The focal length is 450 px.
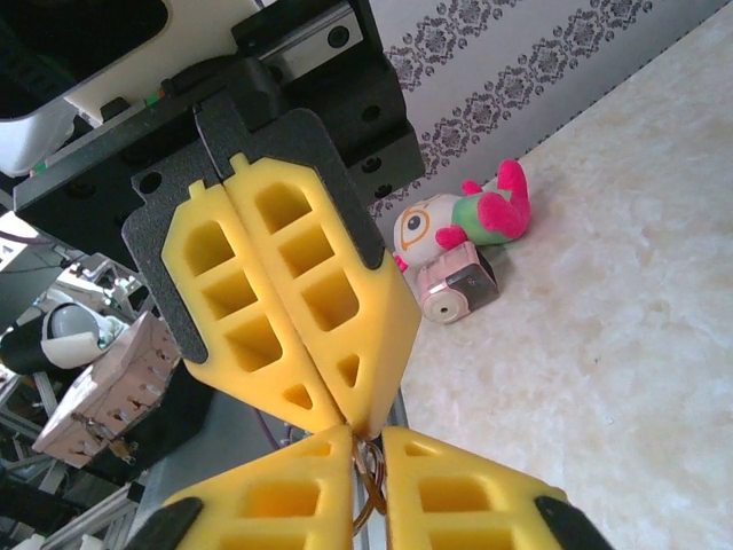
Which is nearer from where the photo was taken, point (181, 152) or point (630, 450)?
point (181, 152)

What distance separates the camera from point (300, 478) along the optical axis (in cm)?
7.1

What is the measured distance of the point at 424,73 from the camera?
0.670 meters

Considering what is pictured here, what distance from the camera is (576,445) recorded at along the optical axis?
1.156 ft

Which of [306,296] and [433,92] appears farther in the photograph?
[433,92]

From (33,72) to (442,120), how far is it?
68.5 cm

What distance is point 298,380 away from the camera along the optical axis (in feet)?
0.312

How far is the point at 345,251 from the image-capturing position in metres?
0.095

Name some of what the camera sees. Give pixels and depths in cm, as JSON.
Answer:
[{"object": "small pink box", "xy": [458, 288], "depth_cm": 50.6}]

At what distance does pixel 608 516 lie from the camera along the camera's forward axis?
30.6 cm

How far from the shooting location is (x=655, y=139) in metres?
0.519

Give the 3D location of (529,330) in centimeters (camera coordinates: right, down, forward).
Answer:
(16.5, 5.2, 45.7)

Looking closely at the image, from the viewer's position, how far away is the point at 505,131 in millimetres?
726

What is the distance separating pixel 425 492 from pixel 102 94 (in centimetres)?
11.8

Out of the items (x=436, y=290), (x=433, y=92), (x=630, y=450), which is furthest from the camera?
(x=433, y=92)

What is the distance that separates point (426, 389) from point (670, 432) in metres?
0.235

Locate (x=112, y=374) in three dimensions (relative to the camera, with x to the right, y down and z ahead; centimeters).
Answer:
(-41.1, 15.3, 72.4)

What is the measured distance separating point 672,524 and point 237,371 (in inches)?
12.53
